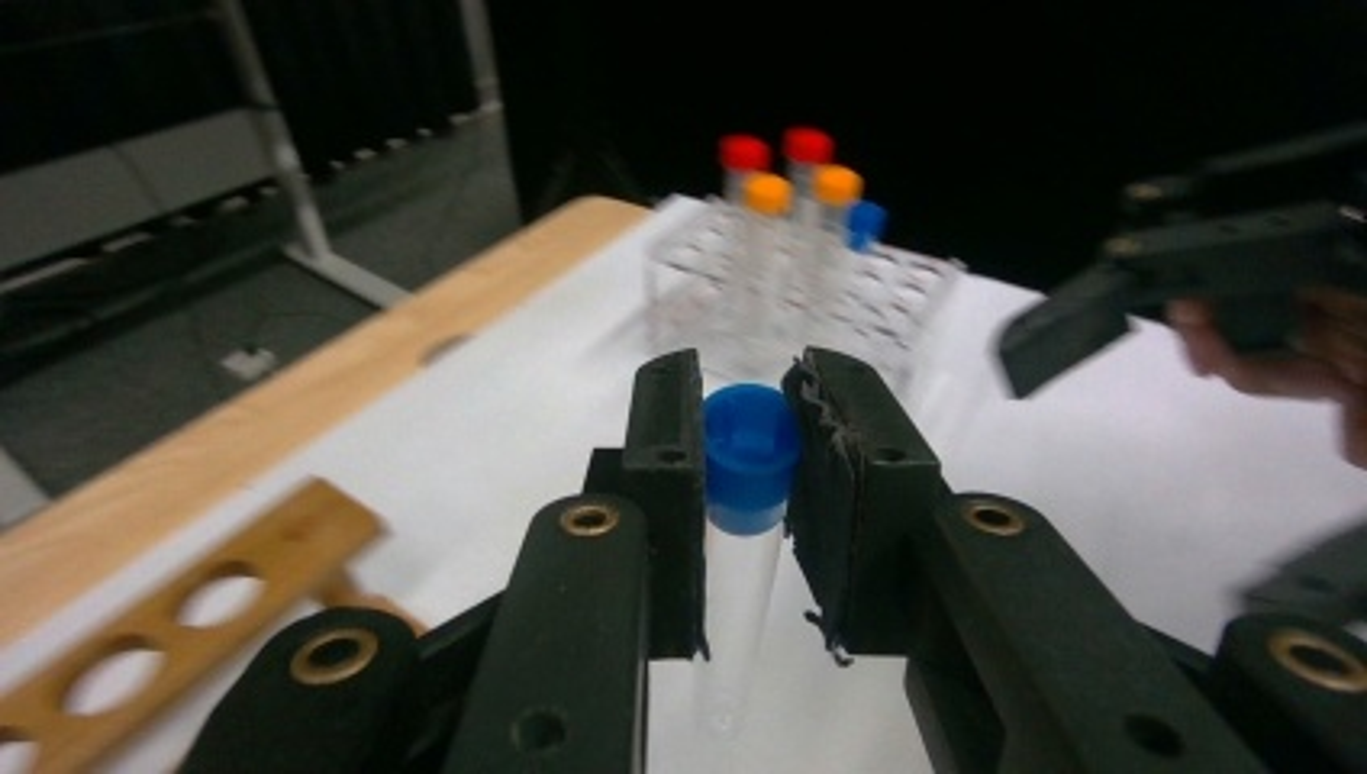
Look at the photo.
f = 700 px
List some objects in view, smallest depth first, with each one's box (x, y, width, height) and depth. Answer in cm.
test tube with orange cap: [738, 174, 55, 165], 33.4 cm
clear plastic tube rack: [645, 197, 319, 196], 35.3 cm
test tube with red cap: [719, 132, 52, 74], 35.9 cm
test tube with red cap: [783, 126, 52, 100], 36.4 cm

